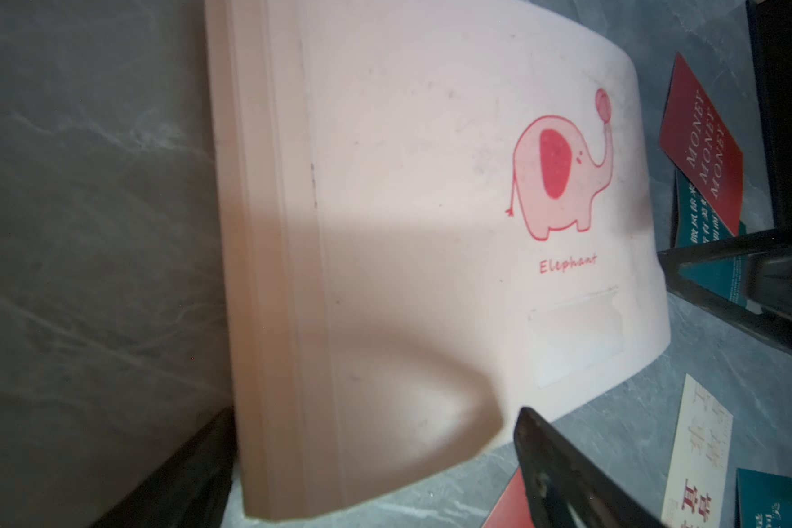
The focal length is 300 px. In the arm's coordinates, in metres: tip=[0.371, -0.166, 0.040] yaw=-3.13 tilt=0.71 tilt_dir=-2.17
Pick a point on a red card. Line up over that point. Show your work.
Red card: pixel (699, 144)
Where the gripper would land: (379, 424)
Offset right in the picture ≈ 0.312 m
Offset up in the picture ≈ 0.151 m
Picture right, in the arm's axes = (cos(yaw), sin(yaw)) = (cos(-3.13), sin(-3.13)) = (-1.000, -0.012)
Picture up, in the arm's axes = (-sin(yaw), cos(yaw)) = (0.012, -1.000)
Move = offset right × picture right + offset up × picture up = 0.312 × (-1.000, -0.012) + 0.151 × (0.012, -1.000) = (-0.310, -0.155) m
Target = tip + move = (0.371, -0.166) + (-0.310, -0.155) = (0.061, -0.321) m
Distance to move = √((-0.310)² + (-0.155)²) = 0.347 m
Lined up before moving (within 0.02 m)? 0.347 ≥ 0.02, so no
